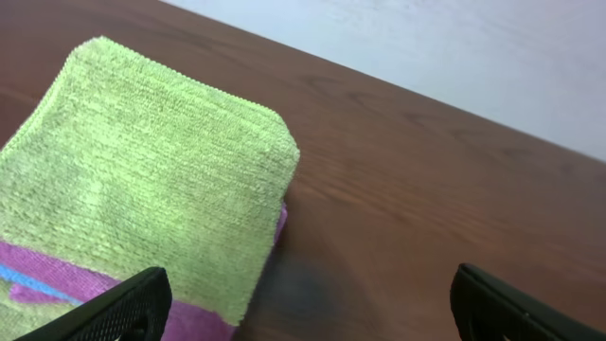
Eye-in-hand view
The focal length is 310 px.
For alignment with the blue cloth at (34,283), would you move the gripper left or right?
The lateral correction needed for the blue cloth at (34,283) is to the left.
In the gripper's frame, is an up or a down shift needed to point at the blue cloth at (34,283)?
In the end effector's frame, pointing straight at the blue cloth at (34,283) requires the gripper to move down.
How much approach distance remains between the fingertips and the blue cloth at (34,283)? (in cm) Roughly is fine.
The axial distance from the jaws to the blue cloth at (34,283) is 5 cm.
